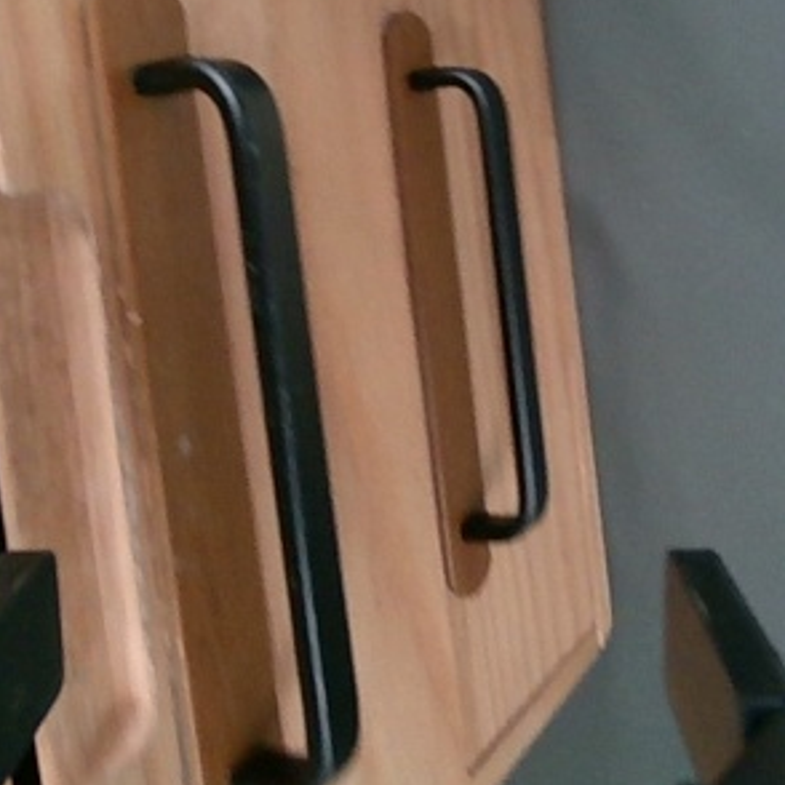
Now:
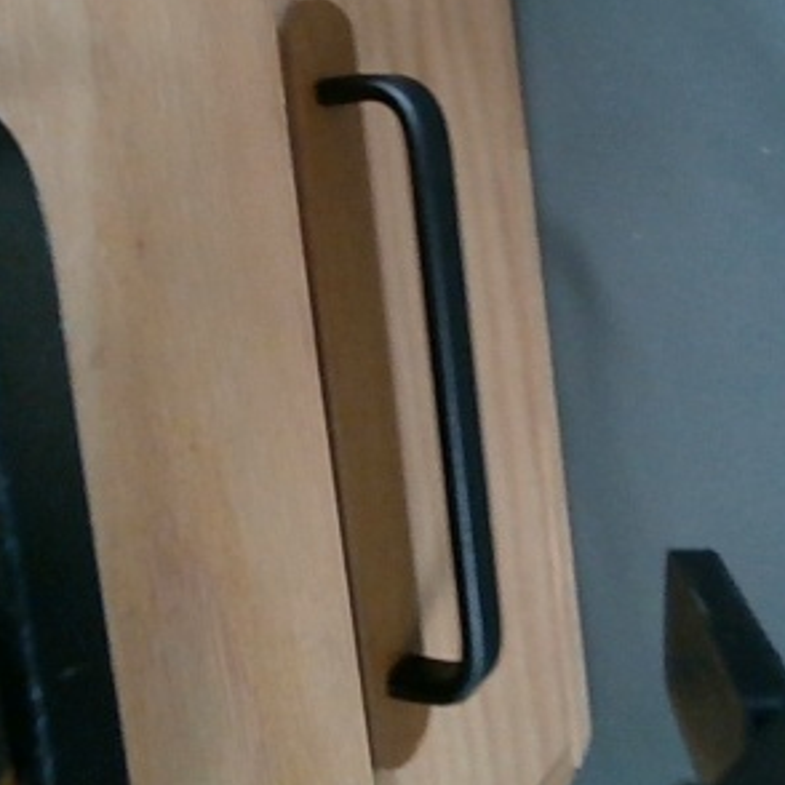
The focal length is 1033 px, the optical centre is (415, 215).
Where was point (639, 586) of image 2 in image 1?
[649, 493]
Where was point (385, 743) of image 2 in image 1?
[458, 576]
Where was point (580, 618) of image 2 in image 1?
[601, 524]
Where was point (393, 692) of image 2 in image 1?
[464, 538]
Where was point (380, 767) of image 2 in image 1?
[453, 592]
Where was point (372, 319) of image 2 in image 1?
[446, 254]
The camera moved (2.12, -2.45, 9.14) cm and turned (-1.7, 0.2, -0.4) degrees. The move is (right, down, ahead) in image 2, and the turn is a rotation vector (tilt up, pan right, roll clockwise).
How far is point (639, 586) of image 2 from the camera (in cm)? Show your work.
Same point in image 1: (649, 493)
Lens distortion: small
Corrected for the turn = (649, 493) rotated by (1.7, -0.2, 0.4) degrees = (642, 462)
Disparity in y = 462 - 586 = -124 px
Pixels from centre = 462 - 215 = 247 px
Depth = (focal length × move down - pixels from centre × move ahead) / disparity = (1033 × (-2.45) - 247 × 9.14) / (-124) = (-2530.85 - 2257.58) / (-124) = -4788.43 / (-124) = 38.6 cm
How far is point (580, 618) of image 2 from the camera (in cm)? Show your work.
Same point in image 1: (601, 524)
Lens distortion: small
Corrected for the turn = (601, 524) rotated by (1.7, -0.2, 0.4) degrees = (594, 492)
Disparity in y = 492 - 618 = -126 px
Pixels from centre = 492 - 215 = 277 px
Depth = (focal length × move down - pixels from centre × move ahead) / disparity = (1033 × (-2.45) - 277 × 9.14) / (-126) = (-2530.85 - 2531.78) / (-126) = -5062.63 / (-126) = 40.2 cm
